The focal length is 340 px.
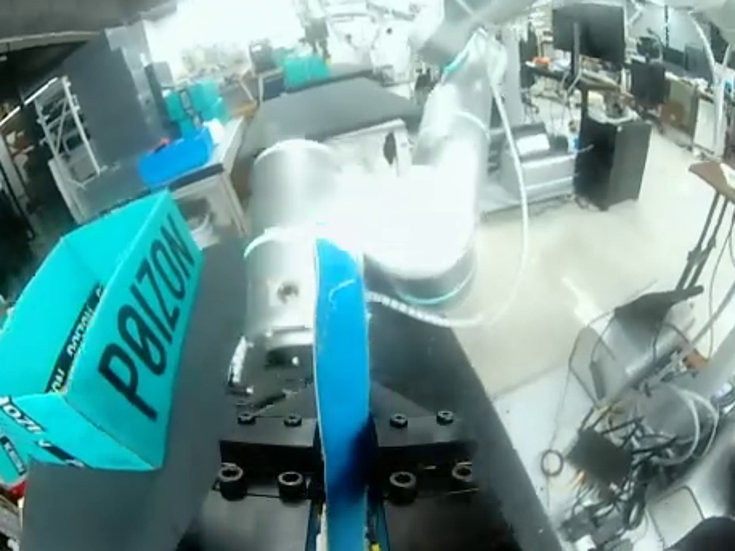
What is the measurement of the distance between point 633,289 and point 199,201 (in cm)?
205.8

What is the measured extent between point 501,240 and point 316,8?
1.35 m

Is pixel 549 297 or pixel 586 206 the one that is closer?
pixel 549 297

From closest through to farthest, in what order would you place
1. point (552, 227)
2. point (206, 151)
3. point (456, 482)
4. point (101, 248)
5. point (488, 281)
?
point (456, 482)
point (101, 248)
point (206, 151)
point (488, 281)
point (552, 227)

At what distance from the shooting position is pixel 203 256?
0.58 meters

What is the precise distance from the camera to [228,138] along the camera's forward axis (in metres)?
1.32

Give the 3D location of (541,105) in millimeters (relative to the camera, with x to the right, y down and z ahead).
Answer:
(1905, -1805, 2976)

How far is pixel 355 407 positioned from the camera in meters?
0.09

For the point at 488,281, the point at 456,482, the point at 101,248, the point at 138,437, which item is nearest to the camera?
the point at 456,482

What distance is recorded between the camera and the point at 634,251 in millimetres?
1393

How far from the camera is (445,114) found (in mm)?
391

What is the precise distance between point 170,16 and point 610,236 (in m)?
5.57

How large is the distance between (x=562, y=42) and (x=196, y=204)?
223.4cm

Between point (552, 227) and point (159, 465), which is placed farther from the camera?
point (552, 227)

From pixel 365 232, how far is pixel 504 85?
1918 millimetres

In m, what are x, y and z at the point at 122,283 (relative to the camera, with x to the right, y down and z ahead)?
(-0.278, 0.011, 0.315)

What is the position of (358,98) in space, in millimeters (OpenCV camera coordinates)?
(-31, -779, 1356)

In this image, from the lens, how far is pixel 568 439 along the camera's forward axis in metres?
0.78

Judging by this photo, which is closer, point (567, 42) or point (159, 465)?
point (159, 465)

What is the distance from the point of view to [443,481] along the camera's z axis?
0.07 meters

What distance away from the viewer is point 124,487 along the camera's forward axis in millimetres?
261

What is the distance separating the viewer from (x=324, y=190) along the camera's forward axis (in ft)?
0.95

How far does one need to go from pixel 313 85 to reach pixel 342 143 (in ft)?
4.02
